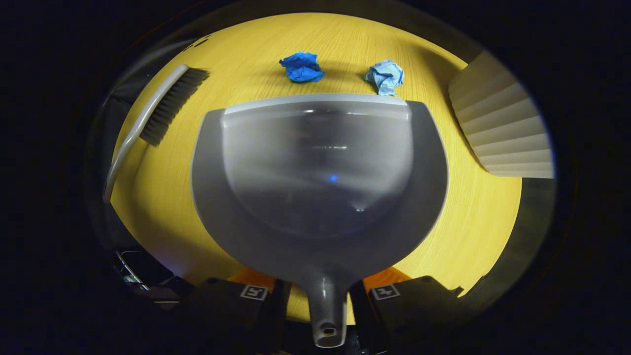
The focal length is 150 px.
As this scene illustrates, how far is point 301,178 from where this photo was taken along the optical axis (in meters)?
0.15

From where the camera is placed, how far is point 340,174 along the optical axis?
14.6cm

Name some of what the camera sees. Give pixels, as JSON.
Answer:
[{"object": "pale blue wad", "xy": [385, 76]}, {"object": "dark blue paper wad", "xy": [301, 67]}]

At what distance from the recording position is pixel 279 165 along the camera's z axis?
14.7 centimetres
